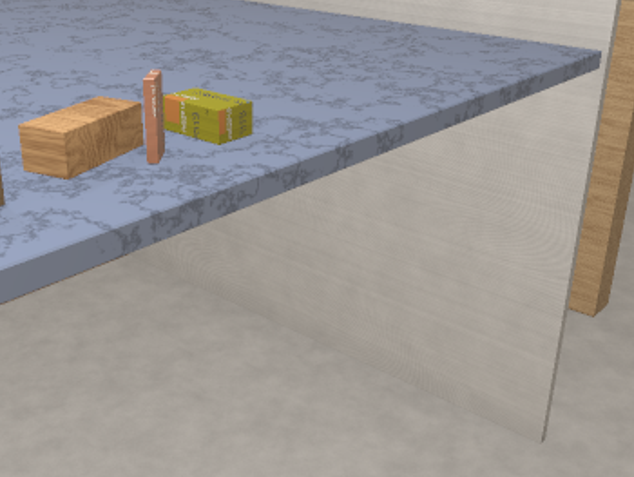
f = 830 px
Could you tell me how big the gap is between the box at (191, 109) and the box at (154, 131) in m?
0.053 meters

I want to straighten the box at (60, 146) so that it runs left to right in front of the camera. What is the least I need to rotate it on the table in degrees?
66 deg

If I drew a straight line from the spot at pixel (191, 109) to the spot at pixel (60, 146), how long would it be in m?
0.175 meters

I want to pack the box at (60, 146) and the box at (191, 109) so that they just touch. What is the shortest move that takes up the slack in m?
0.053 meters

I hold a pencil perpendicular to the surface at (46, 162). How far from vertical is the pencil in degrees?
90 deg

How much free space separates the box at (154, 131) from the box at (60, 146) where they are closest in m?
0.022 meters

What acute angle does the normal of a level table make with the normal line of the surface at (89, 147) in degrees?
90 deg

